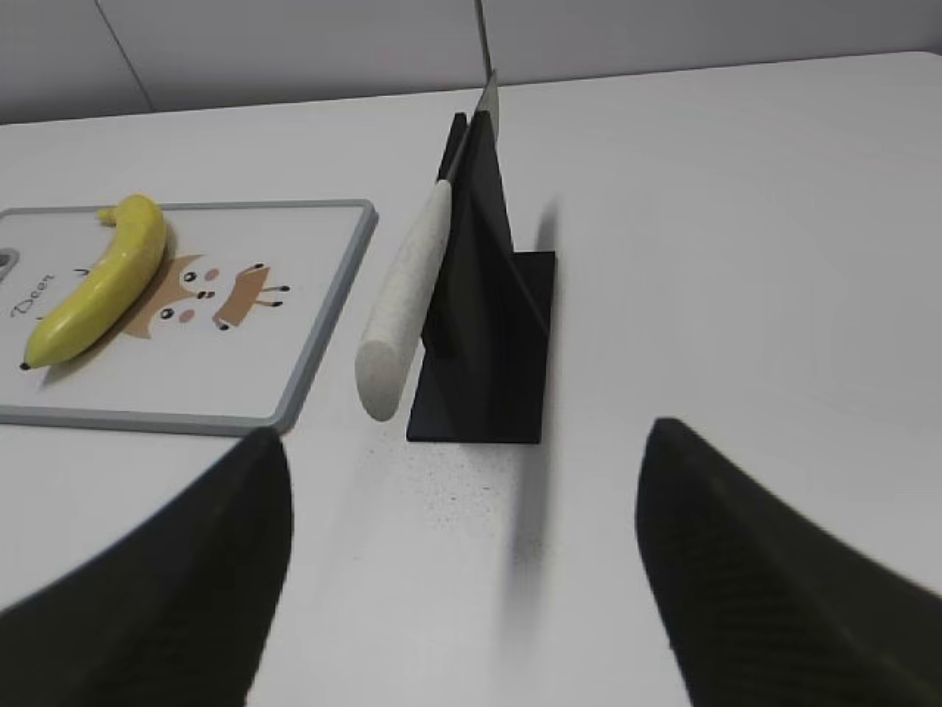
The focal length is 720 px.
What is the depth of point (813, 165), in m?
0.528
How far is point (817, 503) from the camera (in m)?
0.356
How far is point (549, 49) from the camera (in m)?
0.663
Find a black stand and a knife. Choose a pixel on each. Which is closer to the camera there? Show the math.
Black stand: pixel (495, 317), depth ≈ 42.9 cm
Knife: pixel (411, 287), depth ≈ 29.2 cm
Comparison: 29.2 < 42.9
Closer to the camera: knife
